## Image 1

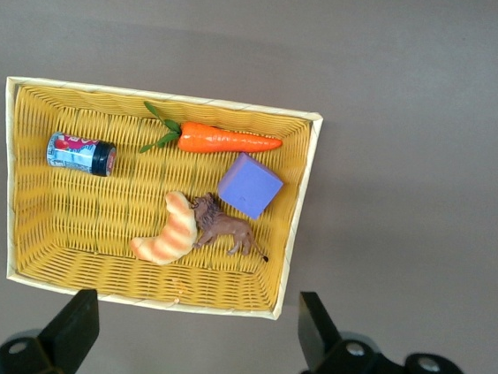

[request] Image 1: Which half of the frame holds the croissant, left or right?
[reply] left
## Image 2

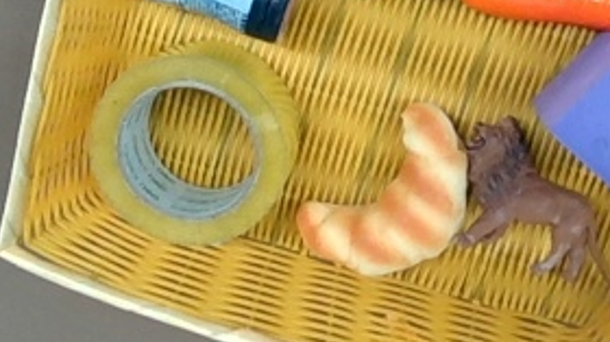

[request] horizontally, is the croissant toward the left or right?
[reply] right
